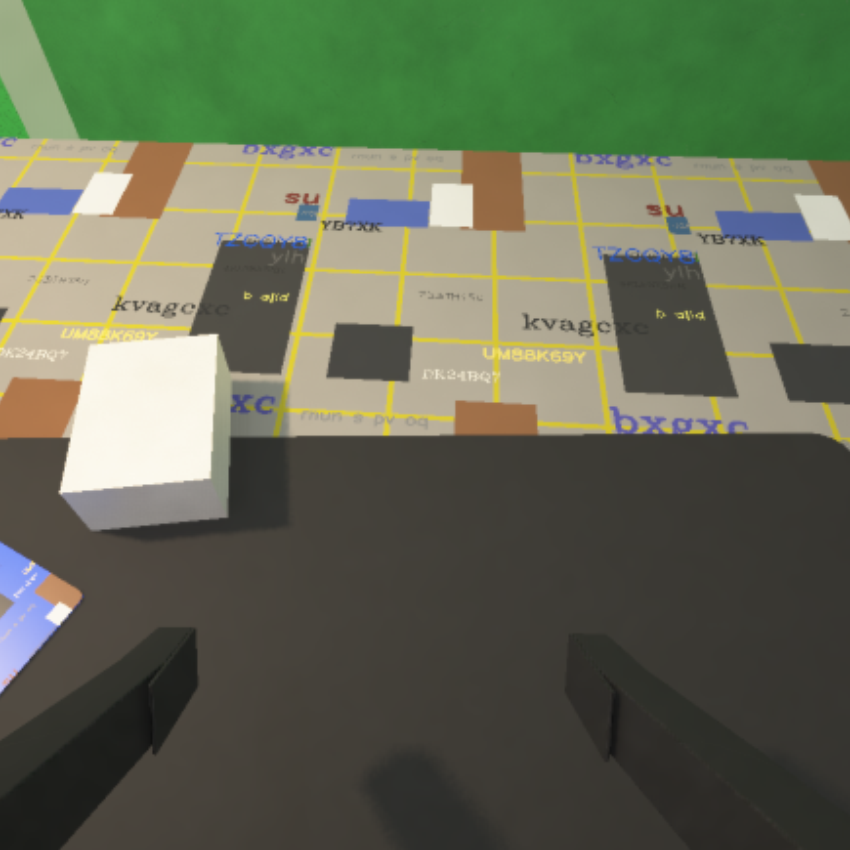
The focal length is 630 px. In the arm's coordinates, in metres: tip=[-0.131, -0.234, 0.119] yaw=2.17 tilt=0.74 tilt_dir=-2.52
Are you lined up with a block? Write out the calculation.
Block: at (151, 434)
Where the gripper would land if lowered vertically: (384, 712)
Gap right in the picture: about -0.086 m
Gap up in the picture: about 0.092 m
Picture right, in the arm's axes = (cos(yaw), sin(yaw)) = (cos(2.17), sin(2.17)) = (-0.564, 0.826)
Picture up, in the arm's axes = (-sin(yaw), cos(yaw)) = (-0.826, -0.564)
Move = gap right * picture right + gap up * picture up = -0.086 * (-0.564, 0.826) + 0.092 * (-0.826, -0.564) = (-0.027, -0.123) m
Target = tip + move = (-0.131, -0.234) + (-0.027, -0.123) = (-0.158, -0.357) m
Distance to move = sqrt((-0.027)^2 + (-0.123)^2) = 0.126 m
Lined up (within 0.02 m)? 0.126 >= 0.02, so no
